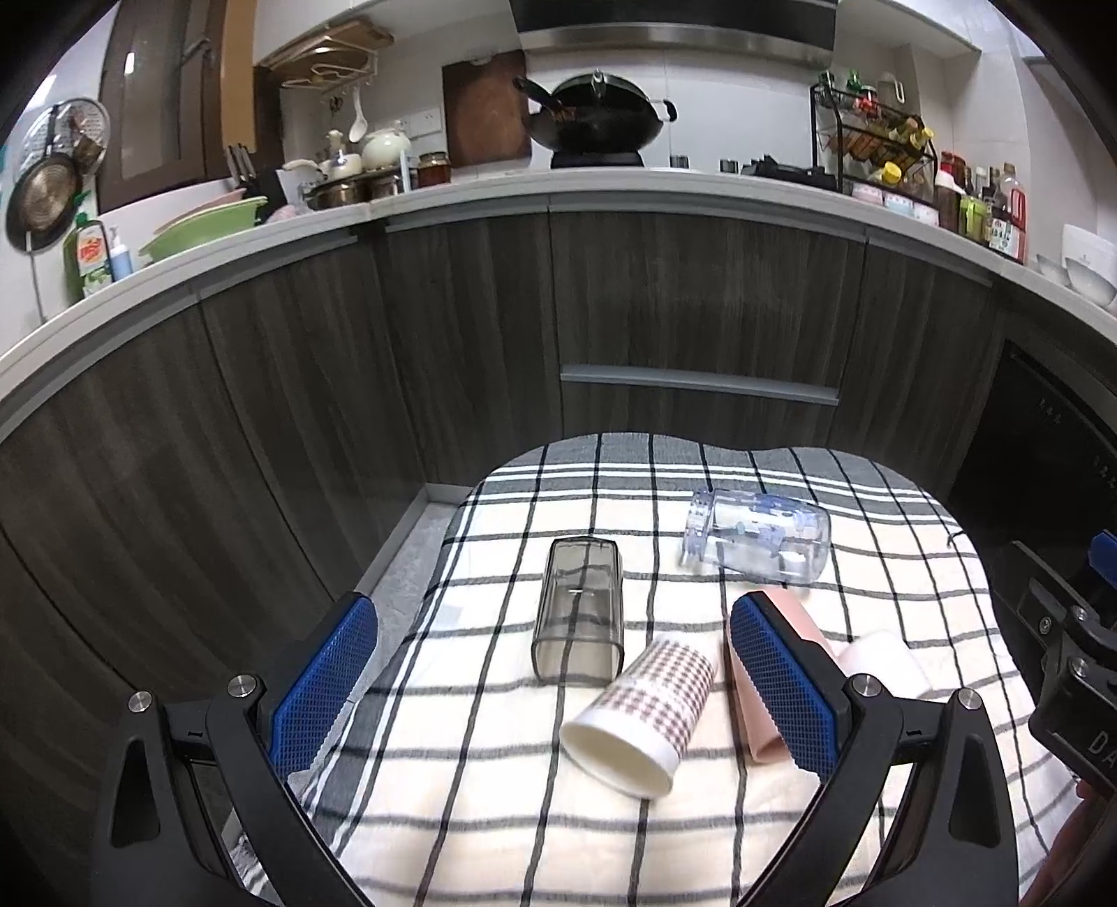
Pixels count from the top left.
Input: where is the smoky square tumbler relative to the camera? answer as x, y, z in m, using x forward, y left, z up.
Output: 0.256, -0.017, -0.089
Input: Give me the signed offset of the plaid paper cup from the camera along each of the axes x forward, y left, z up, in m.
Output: 0.198, -0.049, -0.123
